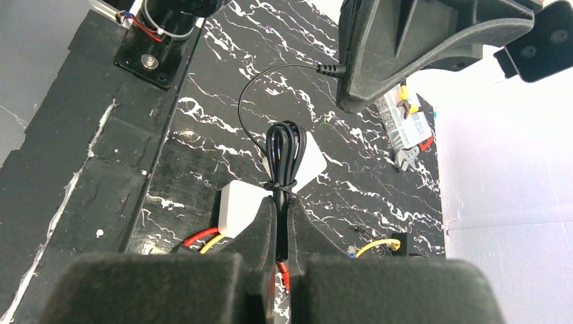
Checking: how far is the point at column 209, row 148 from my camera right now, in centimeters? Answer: 39.5 centimeters
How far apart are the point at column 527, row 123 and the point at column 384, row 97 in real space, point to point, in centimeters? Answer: 36.7 centimeters
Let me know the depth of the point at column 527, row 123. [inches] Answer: 27.7 inches
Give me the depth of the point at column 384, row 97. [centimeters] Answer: 66.3 centimeters
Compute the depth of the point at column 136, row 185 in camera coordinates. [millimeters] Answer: 330 millimeters
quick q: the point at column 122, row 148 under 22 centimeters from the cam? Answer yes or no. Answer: no
